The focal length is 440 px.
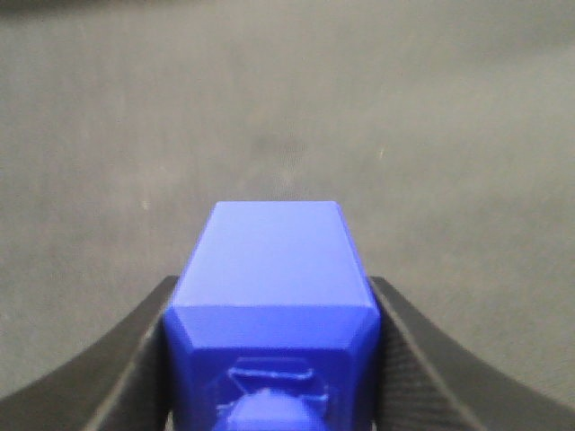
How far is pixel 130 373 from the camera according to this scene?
7.7 centimetres

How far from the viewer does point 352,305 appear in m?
0.096

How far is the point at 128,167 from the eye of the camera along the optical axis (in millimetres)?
503

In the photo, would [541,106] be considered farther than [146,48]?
No

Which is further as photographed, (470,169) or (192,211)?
(470,169)

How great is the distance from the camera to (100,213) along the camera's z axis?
1.515ft

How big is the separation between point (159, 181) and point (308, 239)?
0.393m

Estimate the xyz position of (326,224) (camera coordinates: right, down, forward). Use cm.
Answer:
(1.5, 0.8, 13.1)

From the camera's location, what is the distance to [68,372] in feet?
0.258

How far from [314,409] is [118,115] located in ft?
1.769

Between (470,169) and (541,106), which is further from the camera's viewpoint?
(541,106)

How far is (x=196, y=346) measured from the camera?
0.281 ft

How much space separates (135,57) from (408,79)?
0.388 metres

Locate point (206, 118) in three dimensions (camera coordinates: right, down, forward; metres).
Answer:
(-0.090, -0.099, 0.558)

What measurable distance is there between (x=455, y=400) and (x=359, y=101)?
1.778ft

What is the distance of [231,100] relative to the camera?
581 mm

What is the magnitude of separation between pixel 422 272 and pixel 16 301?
0.369 m

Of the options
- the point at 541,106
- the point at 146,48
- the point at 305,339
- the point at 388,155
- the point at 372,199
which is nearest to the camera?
the point at 305,339

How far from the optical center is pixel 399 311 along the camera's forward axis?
99 mm

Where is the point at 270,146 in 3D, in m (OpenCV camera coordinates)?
(-0.008, -0.059, 0.525)

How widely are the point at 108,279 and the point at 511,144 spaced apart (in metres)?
0.467

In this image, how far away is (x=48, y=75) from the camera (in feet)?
2.018

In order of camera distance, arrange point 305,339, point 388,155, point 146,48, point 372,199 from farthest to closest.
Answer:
point 146,48 > point 388,155 > point 372,199 > point 305,339
